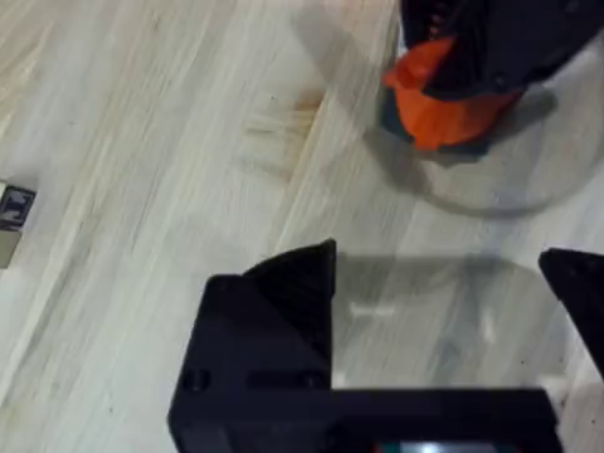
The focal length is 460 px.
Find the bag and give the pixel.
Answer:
(448, 102)

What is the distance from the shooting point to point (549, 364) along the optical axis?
292 mm

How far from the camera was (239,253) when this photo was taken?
13.22 inches

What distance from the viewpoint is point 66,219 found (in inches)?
14.26

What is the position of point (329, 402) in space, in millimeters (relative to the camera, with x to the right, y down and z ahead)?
(6, 40, 103)

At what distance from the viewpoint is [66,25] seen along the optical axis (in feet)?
1.260

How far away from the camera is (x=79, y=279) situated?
1.161 ft

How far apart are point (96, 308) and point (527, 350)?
307 mm

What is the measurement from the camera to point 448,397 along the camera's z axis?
3.89 inches

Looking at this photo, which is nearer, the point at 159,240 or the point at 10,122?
the point at 159,240

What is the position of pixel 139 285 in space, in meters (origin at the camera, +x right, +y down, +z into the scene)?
(-0.119, 0.043, 0.346)

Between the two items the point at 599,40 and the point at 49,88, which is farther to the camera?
the point at 49,88

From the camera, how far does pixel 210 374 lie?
0.406 feet

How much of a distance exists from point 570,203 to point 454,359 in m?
0.133

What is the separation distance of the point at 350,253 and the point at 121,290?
6.71 inches

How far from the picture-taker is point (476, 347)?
0.301 m

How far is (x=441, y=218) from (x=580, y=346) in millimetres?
124
